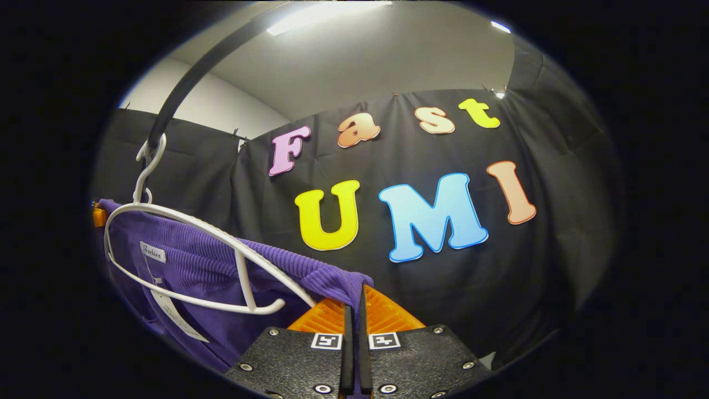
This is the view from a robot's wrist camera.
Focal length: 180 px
Seen from the camera, the spot at [469, 315] lies at a depth of 387 millimeters.
The spot at [481, 165] appears at a camera distance of 543 millimeters.
The camera sees the spot at [224, 109] at a depth of 1431 millimeters.
From where the picture was taken, the spot at [352, 260] is about 588 millimeters away.
Of the spot at [486, 115] and the spot at [220, 181], the lower depth value goes to the spot at [486, 115].
